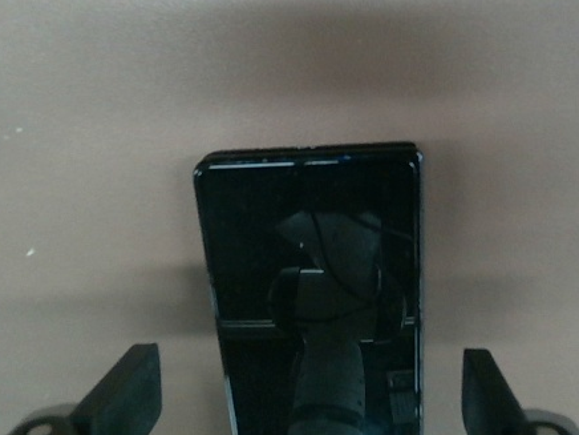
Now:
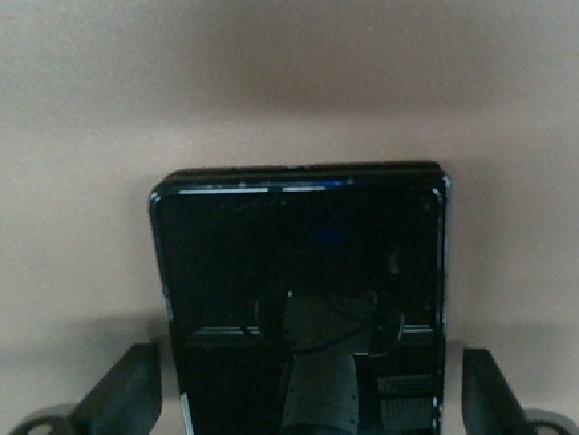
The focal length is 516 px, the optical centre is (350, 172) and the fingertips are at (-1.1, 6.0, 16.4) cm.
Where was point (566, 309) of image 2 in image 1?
[522, 263]
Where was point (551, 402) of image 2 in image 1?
[512, 348]
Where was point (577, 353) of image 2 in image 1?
[532, 304]
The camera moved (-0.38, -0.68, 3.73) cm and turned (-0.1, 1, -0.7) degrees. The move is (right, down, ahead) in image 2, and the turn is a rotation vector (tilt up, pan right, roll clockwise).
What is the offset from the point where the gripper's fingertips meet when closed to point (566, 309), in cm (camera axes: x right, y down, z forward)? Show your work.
In image 1: (522, 263)
Lens distortion: small
With the camera's turn undone = (522, 263) rotated by (0.1, -1, 0.7) degrees = (511, 264)
Disparity in x = 511 - 566 = -55 px
Pixels from centre = 511 - 350 = 161 px
Depth = (focal length · move right - pixels from centre · move ahead) / disparity = (516 · (-0.38) - 161 · 3.73) / (-55) = (-196.08 - 600.53) / (-55) = -796.61 / (-55) = 14.5 cm
Right of the camera = (x - centre x) · depth / focal length = (566 - 350) · 14.5 / 516 = 6.1 cm
Down from the camera = (y - centre y) · depth / focal length = (309 - 172) · 14.5 / 516 = 3.8 cm
Offset = (right, down, depth) - fingertips = (6.1, 3.8, 14.5) - (-1.1, 6.0, 16.4) = (7.2, -2.2, -1.9) cm
Between the fingers? no
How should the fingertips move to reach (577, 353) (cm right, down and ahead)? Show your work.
In image 1: (532, 304)
Lens distortion: small
With the camera's turn undone = (532, 304) rotated by (0.1, -1, 0.7) degrees = (520, 304)
Disparity in x = 520 - 577 = -57 px
Pixels from centre = 520 - 350 = 170 px
Depth = (focal length · move right - pixels from centre · move ahead) / disparity = (516 · (-0.38) - 170 · 3.73) / (-57) = (-196.08 - 634.1) / (-57) = -830.18 / (-57) = 14.6 cm
Right of the camera = (x - centre x) · depth / focal length = (577 - 350) · 14.6 / 516 = 6.4 cm
Down from the camera = (y - centre y) · depth / focal length = (353 - 172) · 14.6 / 516 = 5.1 cm
Offset = (right, down, depth) - fingertips = (6.4, 5.1, 14.6) - (-1.1, 6.0, 16.4) = (7.5, -0.9, -1.8) cm
Between the fingers? no
